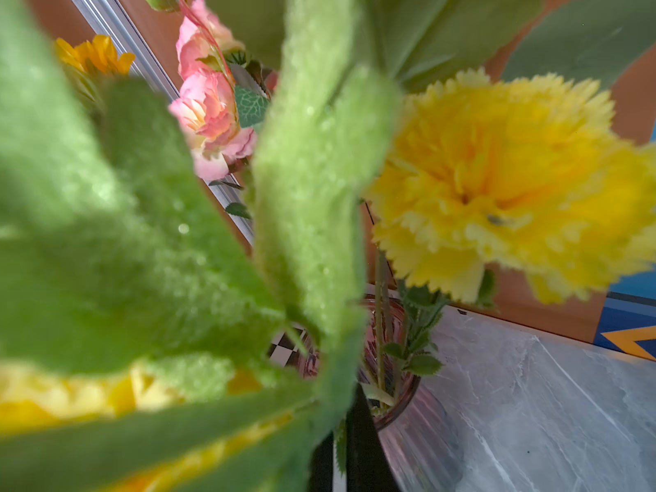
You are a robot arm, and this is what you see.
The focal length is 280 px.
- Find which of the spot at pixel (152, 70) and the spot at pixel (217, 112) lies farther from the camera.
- the spot at pixel (152, 70)
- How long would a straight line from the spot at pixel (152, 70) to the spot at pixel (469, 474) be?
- 694 mm
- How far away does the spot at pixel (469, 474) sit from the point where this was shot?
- 291 mm
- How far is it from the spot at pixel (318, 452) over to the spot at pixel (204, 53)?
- 206 mm
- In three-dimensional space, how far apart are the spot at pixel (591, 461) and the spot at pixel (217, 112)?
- 436 mm
